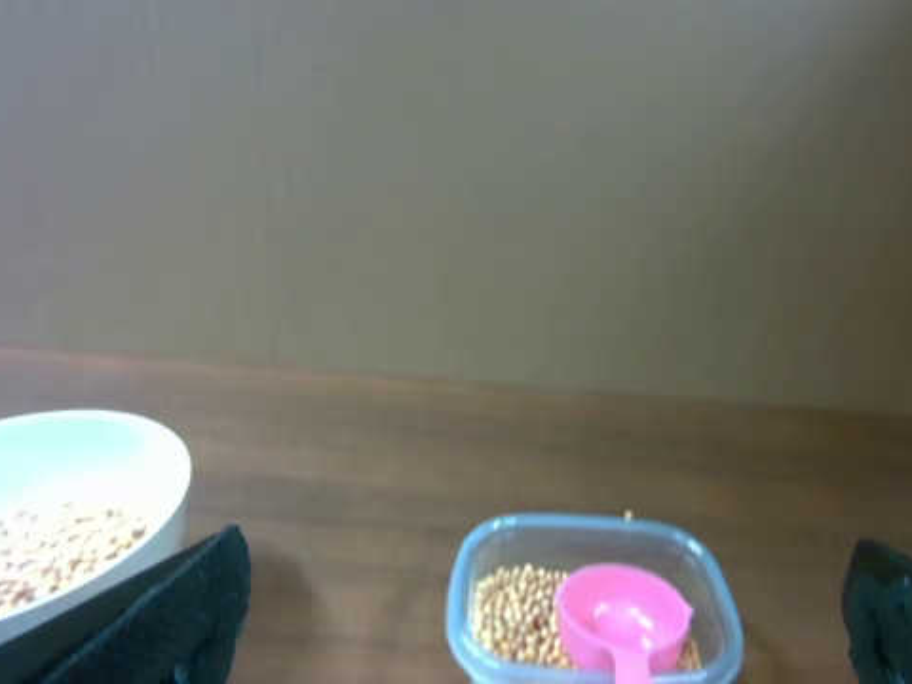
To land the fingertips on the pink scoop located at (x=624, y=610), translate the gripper 0.044m right, 0.228m down and 0.195m forward.
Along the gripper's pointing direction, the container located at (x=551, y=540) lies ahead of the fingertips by 0.236m.
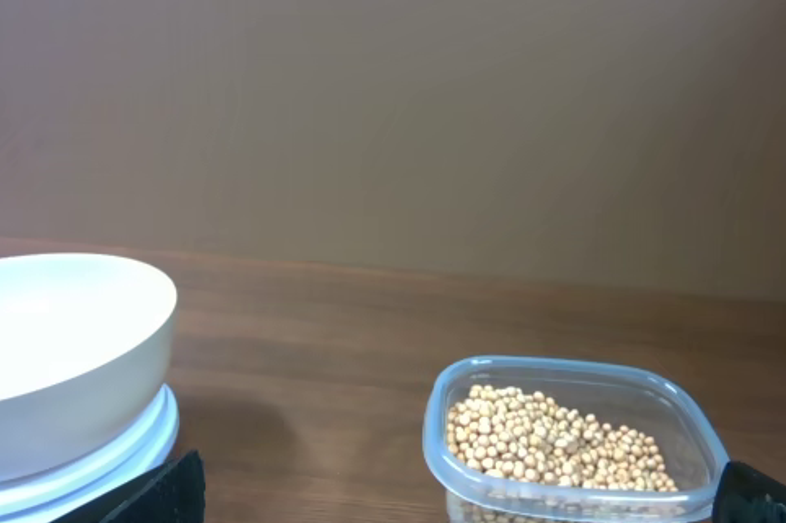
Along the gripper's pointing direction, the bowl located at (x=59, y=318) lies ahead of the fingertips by 0.240m.
